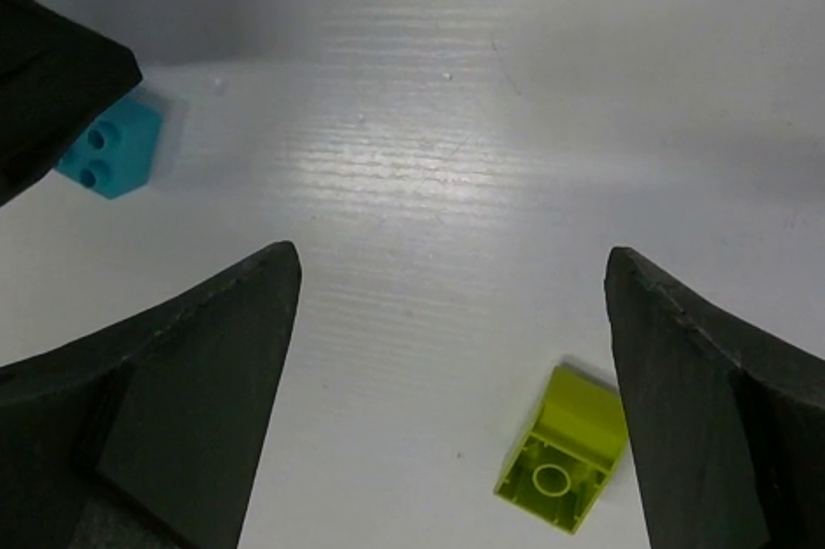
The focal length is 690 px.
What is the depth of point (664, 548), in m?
0.10
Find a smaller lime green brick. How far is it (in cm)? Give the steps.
Position in the image: (562, 460)
Opposite edges: (534, 512), (602, 385)
Size in pixels = sqrt((602 - 534)^2 + (512 - 385)^2) = 144 px
Real size: about 5.2 cm
Distance = focal length * real size / size in pixels = 690 * 5.2 / 144 = 24.9 cm
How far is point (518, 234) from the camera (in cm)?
23.7
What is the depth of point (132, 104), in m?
0.26
